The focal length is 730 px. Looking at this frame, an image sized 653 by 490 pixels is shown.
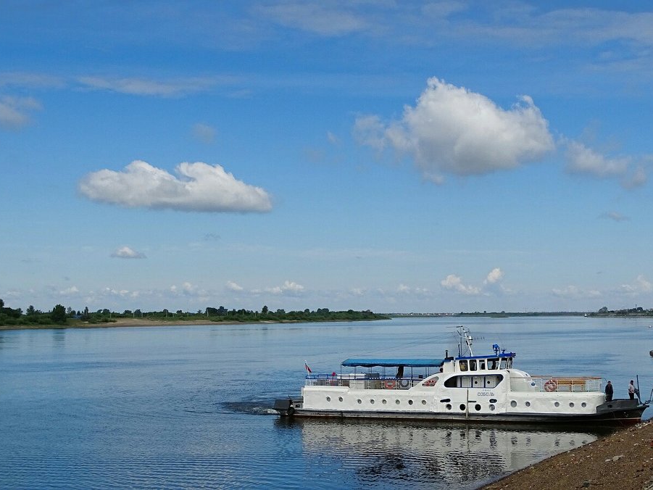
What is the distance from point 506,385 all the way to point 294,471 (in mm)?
16776

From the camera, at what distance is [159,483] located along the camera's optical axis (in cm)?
3332

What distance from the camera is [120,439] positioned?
44633mm

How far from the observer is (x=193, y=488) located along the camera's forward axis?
32482mm

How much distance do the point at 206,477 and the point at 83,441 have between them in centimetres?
1344

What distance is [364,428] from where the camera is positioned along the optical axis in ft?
153

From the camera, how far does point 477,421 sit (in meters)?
45.7

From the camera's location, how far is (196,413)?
54.1 metres

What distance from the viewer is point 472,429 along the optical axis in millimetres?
44511

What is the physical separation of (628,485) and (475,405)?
2538 cm

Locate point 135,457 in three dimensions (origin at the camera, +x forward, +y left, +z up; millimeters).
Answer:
(39220, 10018, -11229)

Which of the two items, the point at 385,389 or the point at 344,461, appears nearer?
the point at 344,461

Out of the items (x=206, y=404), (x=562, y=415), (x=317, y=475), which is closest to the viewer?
(x=317, y=475)

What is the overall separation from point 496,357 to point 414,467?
13.3 metres

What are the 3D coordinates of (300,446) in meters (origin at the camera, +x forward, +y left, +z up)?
(41.70, 1.46, -11.47)

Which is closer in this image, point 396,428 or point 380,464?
point 380,464

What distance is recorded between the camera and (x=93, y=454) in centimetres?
4055

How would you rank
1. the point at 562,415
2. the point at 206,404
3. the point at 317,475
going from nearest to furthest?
the point at 317,475 < the point at 562,415 < the point at 206,404

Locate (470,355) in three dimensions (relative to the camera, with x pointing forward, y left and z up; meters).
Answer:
(47.62, -9.42, -7.27)

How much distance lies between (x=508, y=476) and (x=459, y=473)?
3171 millimetres

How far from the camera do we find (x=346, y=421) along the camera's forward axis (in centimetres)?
4924

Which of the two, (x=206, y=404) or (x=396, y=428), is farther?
(x=206, y=404)

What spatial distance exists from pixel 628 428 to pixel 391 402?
15.0 meters
